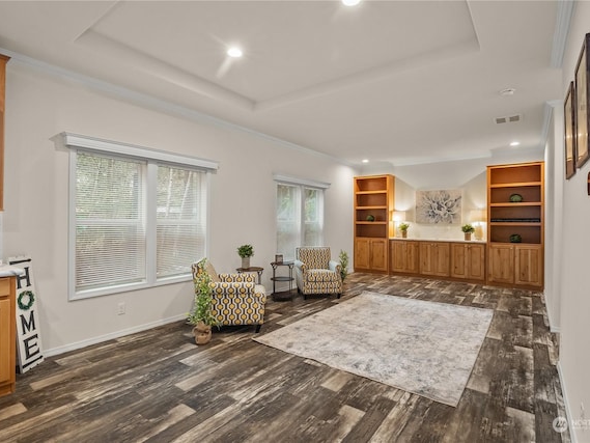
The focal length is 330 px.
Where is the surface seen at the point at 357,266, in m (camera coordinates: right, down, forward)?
(1.53, 1.09, 8.11)

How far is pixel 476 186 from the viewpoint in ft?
23.3

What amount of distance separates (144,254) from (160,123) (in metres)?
1.59

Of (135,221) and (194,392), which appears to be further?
(135,221)

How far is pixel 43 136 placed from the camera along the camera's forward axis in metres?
3.11

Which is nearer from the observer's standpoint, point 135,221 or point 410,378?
point 410,378

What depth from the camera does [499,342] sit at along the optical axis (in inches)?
138

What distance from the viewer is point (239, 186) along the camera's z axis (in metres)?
5.06

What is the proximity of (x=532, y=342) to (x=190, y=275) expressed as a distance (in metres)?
4.06

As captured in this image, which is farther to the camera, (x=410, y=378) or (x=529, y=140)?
(x=529, y=140)

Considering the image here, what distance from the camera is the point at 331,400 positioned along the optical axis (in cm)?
241

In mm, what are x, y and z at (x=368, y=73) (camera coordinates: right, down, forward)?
(759, -1529, 3406)

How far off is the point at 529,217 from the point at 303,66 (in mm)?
5682

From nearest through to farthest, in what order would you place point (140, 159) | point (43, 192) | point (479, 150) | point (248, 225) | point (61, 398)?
point (61, 398), point (43, 192), point (140, 159), point (248, 225), point (479, 150)

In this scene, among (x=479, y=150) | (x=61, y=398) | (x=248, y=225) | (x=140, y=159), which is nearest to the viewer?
(x=61, y=398)

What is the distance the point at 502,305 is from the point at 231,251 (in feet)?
13.8

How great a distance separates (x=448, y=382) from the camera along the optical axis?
2.66 m

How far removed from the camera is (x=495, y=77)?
10.8ft

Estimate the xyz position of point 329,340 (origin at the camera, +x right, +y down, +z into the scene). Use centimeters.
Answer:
(37, 128, 356)

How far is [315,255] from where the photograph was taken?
19.9 ft

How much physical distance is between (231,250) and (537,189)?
6.03m

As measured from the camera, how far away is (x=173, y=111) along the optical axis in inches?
164

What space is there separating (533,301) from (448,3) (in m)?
4.90
